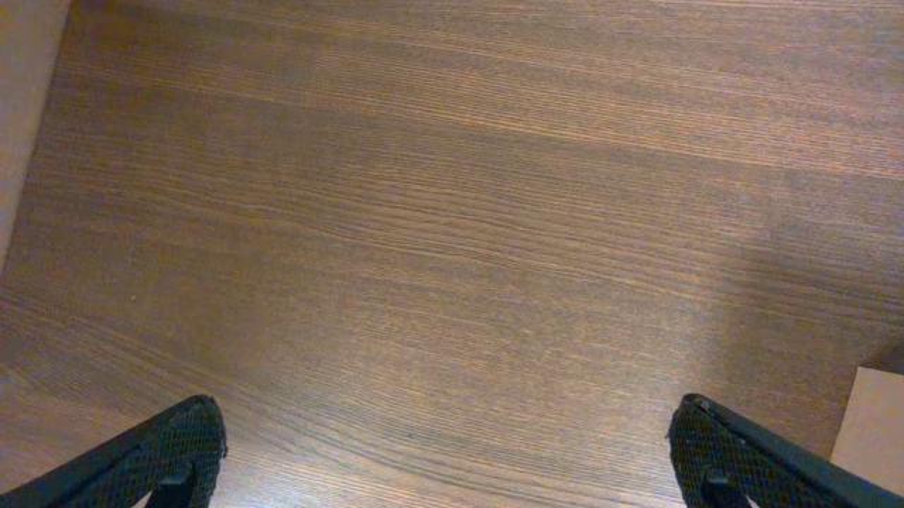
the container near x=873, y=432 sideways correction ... Right 0.266 m.
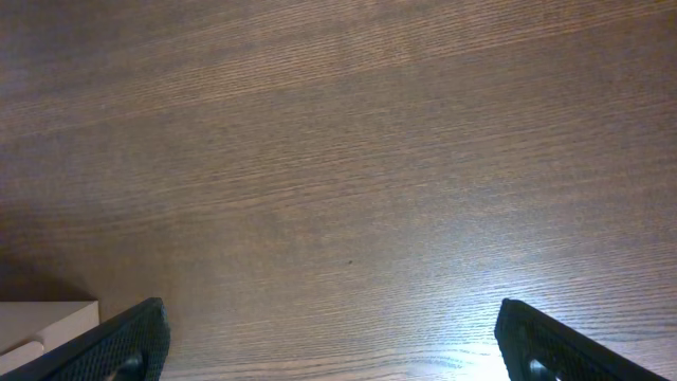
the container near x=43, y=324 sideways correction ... Left 0.227 m.
